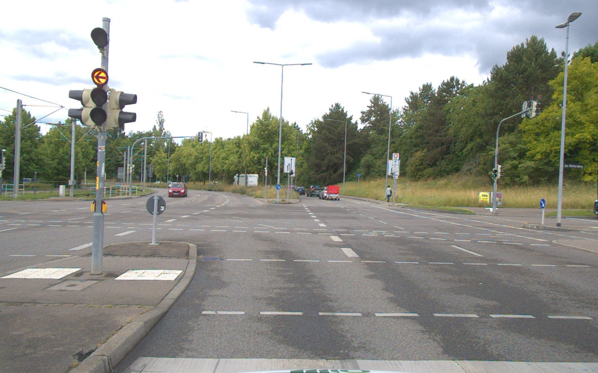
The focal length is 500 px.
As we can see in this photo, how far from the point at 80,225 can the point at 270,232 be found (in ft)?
22.2

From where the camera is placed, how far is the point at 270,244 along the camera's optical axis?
41.2 feet

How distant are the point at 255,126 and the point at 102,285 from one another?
63895 millimetres

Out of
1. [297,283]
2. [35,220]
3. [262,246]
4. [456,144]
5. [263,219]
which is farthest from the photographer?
[456,144]

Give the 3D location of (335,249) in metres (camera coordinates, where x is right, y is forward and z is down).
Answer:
(0.76, 11.92, 1.49)

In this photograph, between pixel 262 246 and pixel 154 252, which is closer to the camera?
pixel 154 252

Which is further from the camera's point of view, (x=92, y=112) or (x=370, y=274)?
(x=370, y=274)

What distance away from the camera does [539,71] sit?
2031 inches

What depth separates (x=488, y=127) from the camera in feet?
181

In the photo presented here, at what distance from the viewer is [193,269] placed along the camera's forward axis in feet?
29.0

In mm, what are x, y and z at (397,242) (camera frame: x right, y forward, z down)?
(2532, 13584, 1524)

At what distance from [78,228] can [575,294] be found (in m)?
14.4

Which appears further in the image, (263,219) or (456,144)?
(456,144)

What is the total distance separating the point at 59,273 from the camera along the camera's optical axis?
25.8 ft

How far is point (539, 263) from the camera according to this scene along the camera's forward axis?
1025 centimetres

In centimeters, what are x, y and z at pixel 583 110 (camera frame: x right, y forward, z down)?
(2633, 4735, -658)

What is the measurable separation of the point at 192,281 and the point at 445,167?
63.4 meters

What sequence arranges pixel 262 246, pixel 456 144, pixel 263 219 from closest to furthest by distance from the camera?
pixel 262 246 < pixel 263 219 < pixel 456 144

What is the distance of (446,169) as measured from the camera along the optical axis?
6829 cm

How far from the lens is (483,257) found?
11.0 metres

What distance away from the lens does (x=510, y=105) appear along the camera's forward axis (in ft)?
172

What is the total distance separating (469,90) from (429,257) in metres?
57.1

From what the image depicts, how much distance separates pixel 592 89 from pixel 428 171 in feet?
84.4
